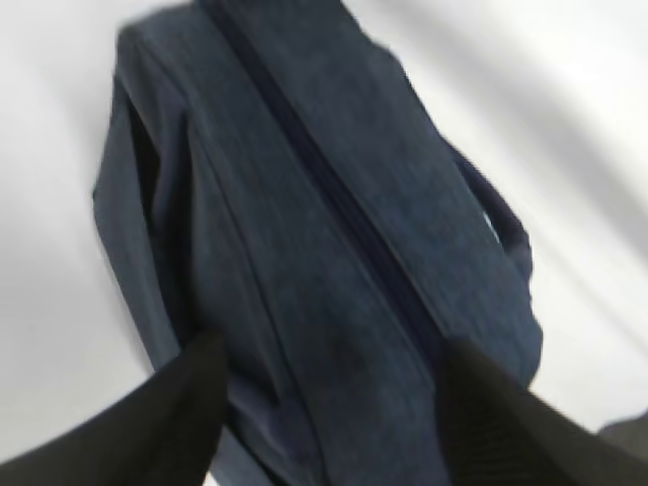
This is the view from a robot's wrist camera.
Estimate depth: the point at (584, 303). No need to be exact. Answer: 41 cm.
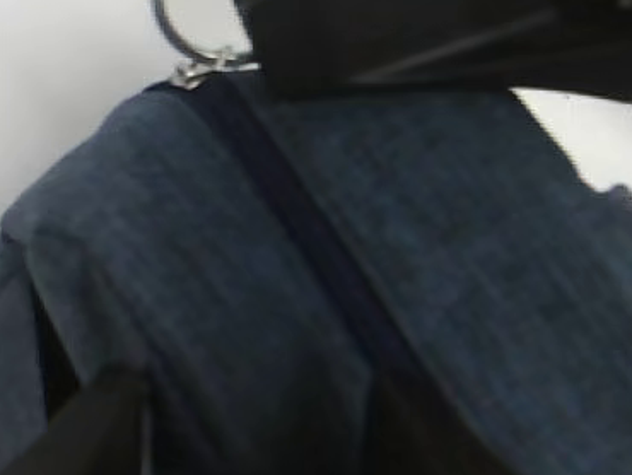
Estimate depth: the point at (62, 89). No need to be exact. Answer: 34 cm.
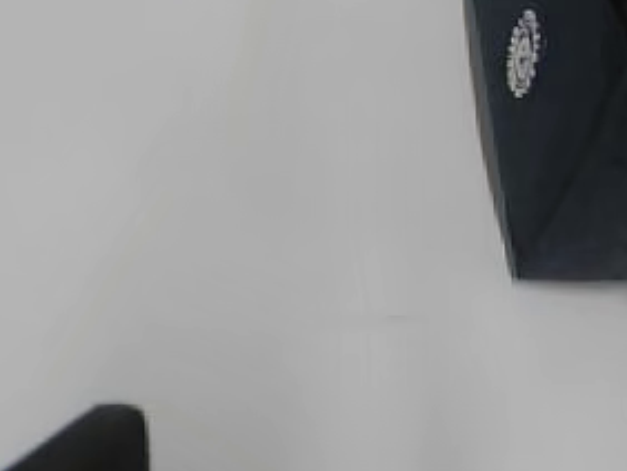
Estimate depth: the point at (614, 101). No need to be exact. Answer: 28 cm.
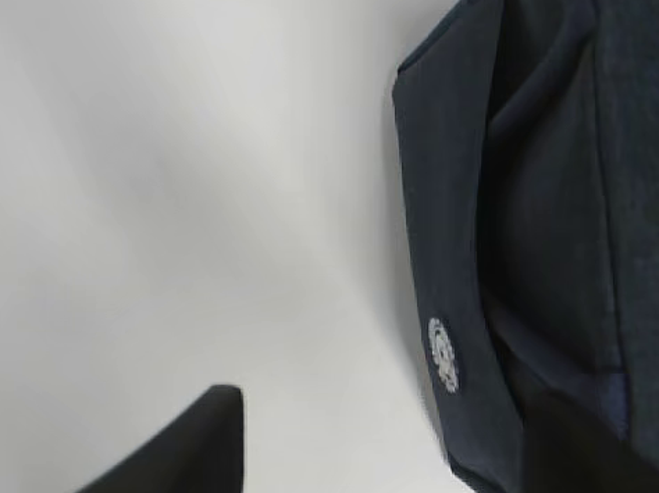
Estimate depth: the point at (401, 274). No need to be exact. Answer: 39 cm.
